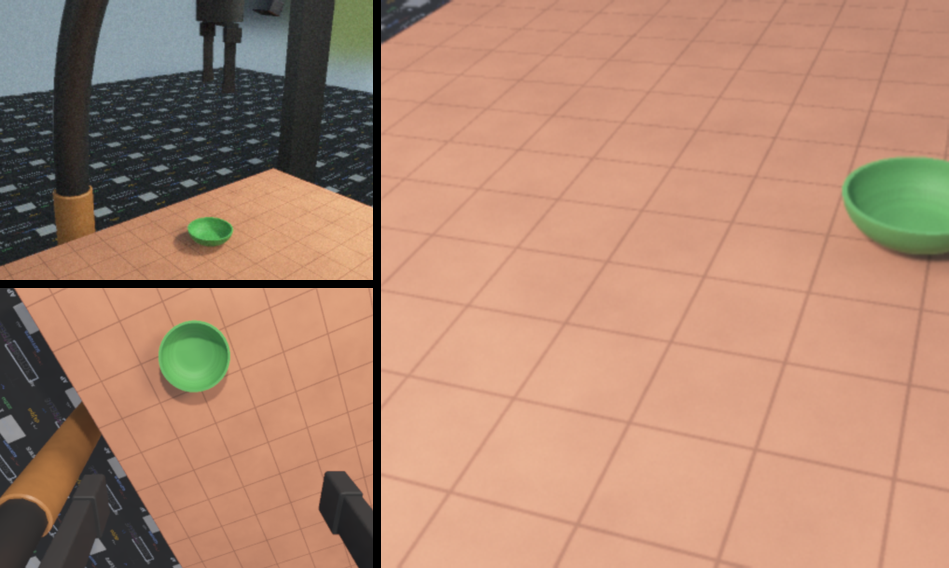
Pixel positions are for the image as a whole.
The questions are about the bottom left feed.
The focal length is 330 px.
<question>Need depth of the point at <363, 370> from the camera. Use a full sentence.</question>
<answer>The distance between the lens and the point at <363, 370> is 43 centimeters.</answer>
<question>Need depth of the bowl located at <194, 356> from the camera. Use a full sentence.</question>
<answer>The distance between the lens and the bowl located at <194, 356> is 42 centimeters.</answer>
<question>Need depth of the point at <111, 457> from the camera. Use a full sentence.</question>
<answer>The distance between the lens and the point at <111, 457> is 128 centimeters.</answer>
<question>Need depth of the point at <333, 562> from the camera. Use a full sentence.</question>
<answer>The distance between the lens and the point at <333, 562> is 58 centimeters.</answer>
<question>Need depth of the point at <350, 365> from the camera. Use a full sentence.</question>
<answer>The distance between the lens and the point at <350, 365> is 43 centimeters.</answer>
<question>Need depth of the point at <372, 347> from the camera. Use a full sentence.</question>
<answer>The distance between the lens and the point at <372, 347> is 42 centimeters.</answer>
